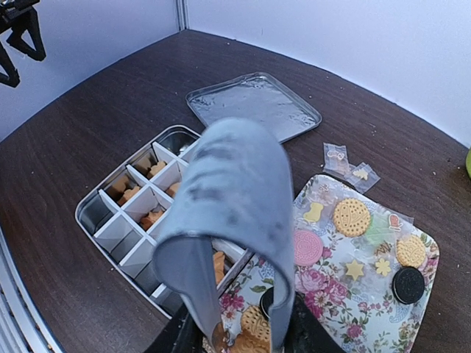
Sliding the floral tray @ <360, 312> over to the golden cookie @ <411, 254> would move it in the image in this vertical direction: up.
From the camera's view, the pink cookie @ <307, 243> is located, with respect to the hand, on the right.
Answer: to be horizontally centred in the photo, the floral tray @ <360, 312> moves left.
Considering only the image's vertical axis, the way the pink cookie @ <307, 243> lies from the floral tray @ <360, 312> is up.
